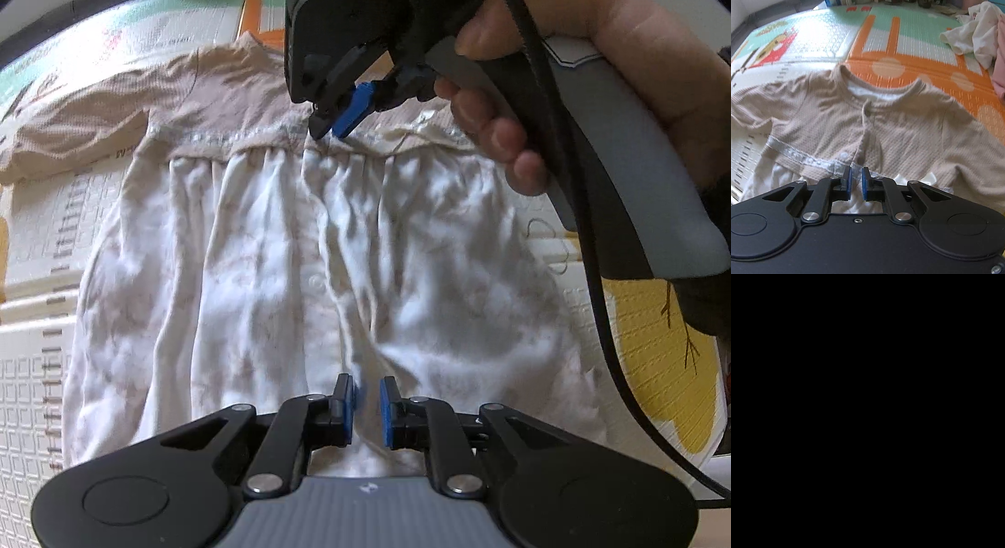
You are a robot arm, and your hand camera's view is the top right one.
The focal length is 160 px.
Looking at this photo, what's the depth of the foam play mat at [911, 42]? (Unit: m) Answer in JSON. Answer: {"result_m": 0.283}
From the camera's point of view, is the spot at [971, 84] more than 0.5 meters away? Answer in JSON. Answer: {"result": false}
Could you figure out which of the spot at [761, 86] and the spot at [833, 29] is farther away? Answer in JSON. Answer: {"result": "spot at [833, 29]"}
